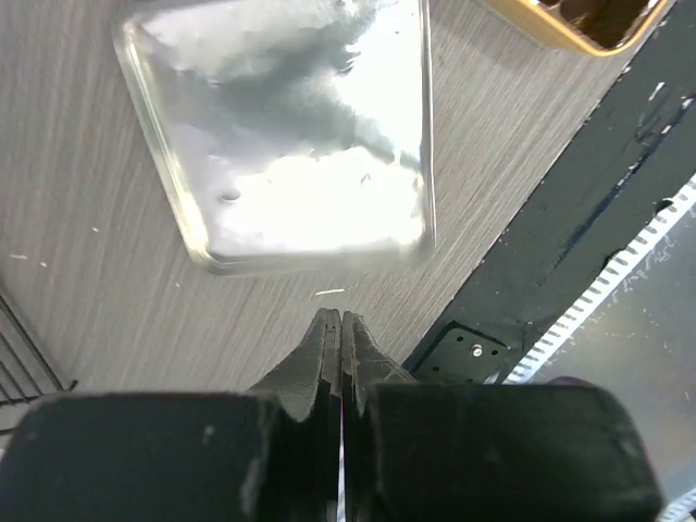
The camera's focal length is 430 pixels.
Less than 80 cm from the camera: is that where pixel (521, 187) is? Yes.
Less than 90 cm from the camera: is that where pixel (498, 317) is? Yes.
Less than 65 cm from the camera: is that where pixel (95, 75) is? Yes.
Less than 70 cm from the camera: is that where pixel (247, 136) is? Yes.
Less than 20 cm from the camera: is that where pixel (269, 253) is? No.
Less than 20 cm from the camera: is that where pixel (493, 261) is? No.
